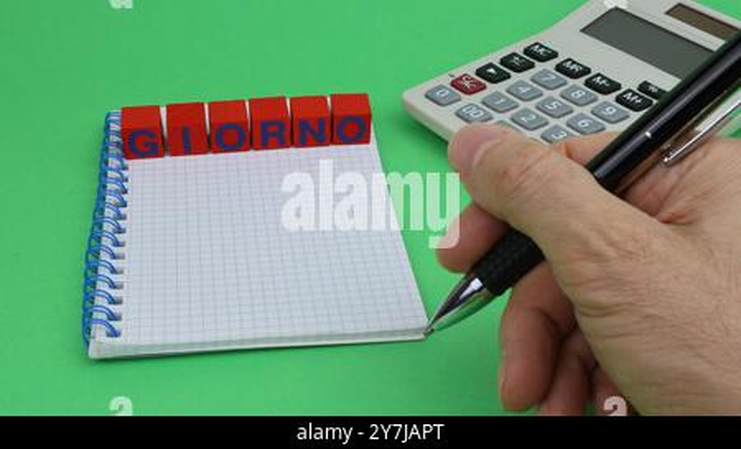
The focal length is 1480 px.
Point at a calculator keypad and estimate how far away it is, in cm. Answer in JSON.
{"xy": [544, 96], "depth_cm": 58.1}
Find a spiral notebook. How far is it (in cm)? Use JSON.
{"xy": [234, 257], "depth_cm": 51.2}
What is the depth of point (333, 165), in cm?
55.8
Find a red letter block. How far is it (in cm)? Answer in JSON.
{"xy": [142, 132], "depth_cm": 55.3}
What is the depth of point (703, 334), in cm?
41.1
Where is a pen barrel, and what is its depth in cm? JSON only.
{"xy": [507, 262], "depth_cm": 45.1}
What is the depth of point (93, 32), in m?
0.649
